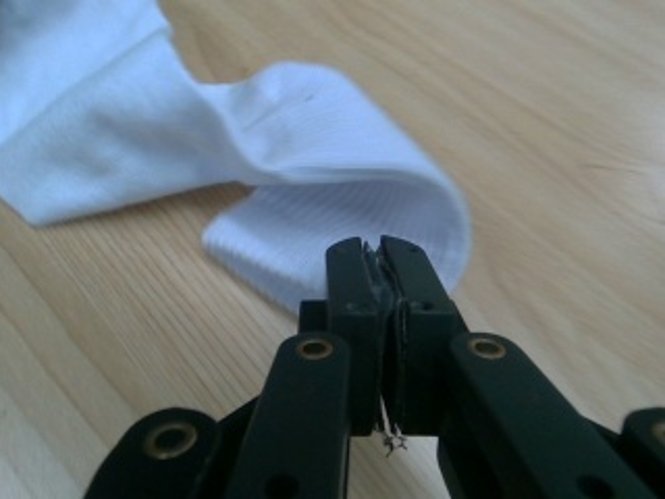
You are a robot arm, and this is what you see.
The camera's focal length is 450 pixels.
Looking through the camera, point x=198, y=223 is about 14.1 cm away.
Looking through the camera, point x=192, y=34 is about 18.2 cm away.
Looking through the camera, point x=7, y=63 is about 16.5 cm away.
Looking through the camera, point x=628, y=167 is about 15.0 cm away.
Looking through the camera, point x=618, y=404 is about 11.9 cm away.
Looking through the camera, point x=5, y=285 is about 13.8 cm away.
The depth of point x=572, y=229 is 14.1 cm.
